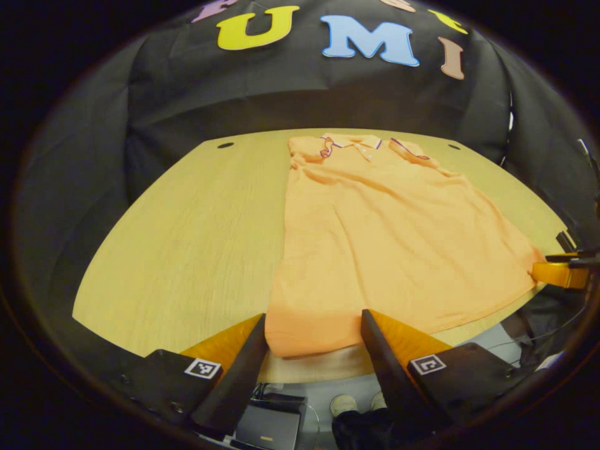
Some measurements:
(1) I'd like the distance from the camera to the spot at <358, 315>. Tell me briefly.
Solution: In camera coordinates, the spot at <358, 315> has a depth of 155 mm.
(2) I'd like the distance from the camera to the spot at <426, 257>. Tell me briefly.
Solution: In camera coordinates, the spot at <426, 257> has a depth of 197 mm.
(3) I'd like the distance from the camera to the spot at <347, 261>. Tell me briefly.
Solution: In camera coordinates, the spot at <347, 261> has a depth of 207 mm.
(4) I'd like the distance from the camera to the spot at <188, 329>. Tell me briefly.
Solution: In camera coordinates, the spot at <188, 329> has a depth of 152 mm.
